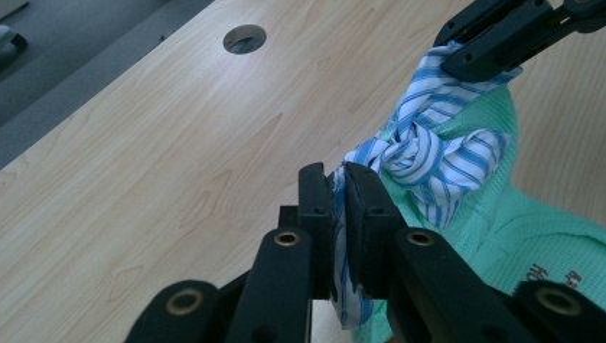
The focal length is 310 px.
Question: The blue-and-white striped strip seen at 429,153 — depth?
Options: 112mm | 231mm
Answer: 112mm

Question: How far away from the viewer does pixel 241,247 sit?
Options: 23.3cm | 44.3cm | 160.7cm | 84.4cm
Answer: 23.3cm

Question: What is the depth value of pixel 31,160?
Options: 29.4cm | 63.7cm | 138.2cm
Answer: 29.4cm

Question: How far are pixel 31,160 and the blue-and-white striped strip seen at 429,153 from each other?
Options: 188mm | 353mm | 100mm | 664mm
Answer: 353mm

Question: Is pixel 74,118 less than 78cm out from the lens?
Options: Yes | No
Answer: Yes

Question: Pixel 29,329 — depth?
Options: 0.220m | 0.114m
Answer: 0.220m

